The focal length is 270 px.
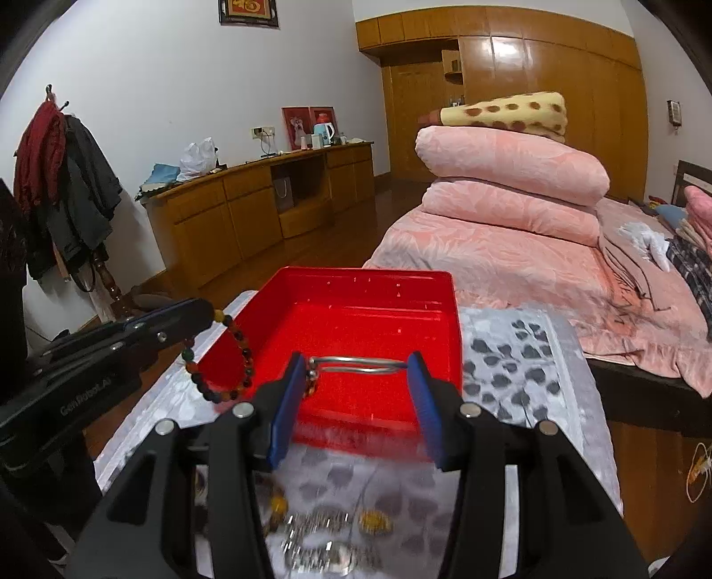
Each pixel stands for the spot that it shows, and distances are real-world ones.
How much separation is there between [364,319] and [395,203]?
2457 millimetres

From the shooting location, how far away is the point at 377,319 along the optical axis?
0.38 meters

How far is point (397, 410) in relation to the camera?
0.831 ft

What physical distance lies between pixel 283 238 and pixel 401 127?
2.67 meters

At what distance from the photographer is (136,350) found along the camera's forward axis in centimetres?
9.4

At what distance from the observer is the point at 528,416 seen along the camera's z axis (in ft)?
0.71

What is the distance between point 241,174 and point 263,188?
0.19 m

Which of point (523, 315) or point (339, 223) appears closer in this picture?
point (523, 315)

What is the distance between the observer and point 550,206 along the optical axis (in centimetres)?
64.3

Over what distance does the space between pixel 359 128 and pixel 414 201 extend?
1273 mm

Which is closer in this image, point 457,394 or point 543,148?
point 457,394

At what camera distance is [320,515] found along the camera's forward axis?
0.543 ft

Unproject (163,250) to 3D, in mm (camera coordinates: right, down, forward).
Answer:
(-1257, -275, 1436)

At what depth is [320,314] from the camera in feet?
1.33

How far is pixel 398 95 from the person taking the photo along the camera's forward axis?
3.07m

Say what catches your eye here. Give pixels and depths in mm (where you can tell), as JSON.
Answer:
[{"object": "red tin", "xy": [356, 312], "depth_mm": 397}, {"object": "silver bangle", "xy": [356, 362]}]

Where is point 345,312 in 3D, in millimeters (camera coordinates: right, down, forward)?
(-18, 29, 400)

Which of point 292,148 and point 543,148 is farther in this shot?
point 292,148
